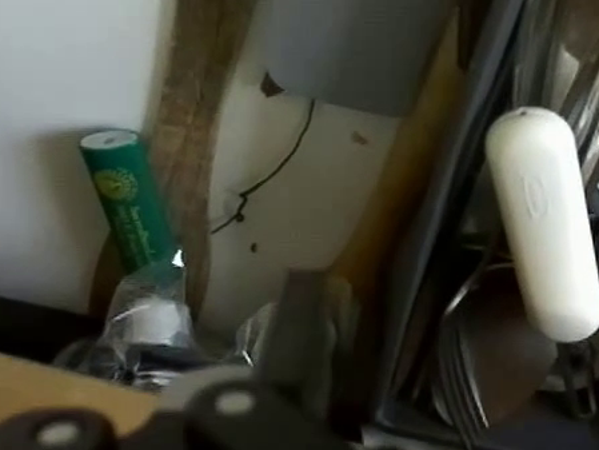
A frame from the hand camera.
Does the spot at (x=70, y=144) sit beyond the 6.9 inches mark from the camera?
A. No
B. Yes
B. Yes
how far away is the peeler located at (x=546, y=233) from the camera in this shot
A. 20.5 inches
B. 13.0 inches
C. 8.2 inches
B. 13.0 inches
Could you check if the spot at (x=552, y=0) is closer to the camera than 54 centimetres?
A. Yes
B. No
A. Yes
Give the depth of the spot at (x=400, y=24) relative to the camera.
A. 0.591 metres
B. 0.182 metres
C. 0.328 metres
C. 0.328 metres
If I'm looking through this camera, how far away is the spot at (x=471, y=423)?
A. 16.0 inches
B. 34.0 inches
A. 16.0 inches
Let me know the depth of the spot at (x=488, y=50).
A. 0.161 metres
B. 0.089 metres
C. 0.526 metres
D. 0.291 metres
D. 0.291 metres
